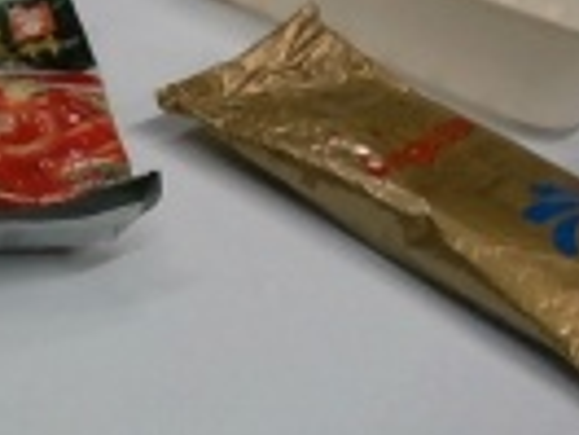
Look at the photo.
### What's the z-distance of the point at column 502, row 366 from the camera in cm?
30.5

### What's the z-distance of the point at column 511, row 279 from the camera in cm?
31.5

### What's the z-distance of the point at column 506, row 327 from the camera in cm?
32.3

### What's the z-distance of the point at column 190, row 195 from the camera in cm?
34.2

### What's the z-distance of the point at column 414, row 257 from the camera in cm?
32.8

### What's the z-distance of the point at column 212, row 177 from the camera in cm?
35.7

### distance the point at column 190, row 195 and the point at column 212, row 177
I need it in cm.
1.8

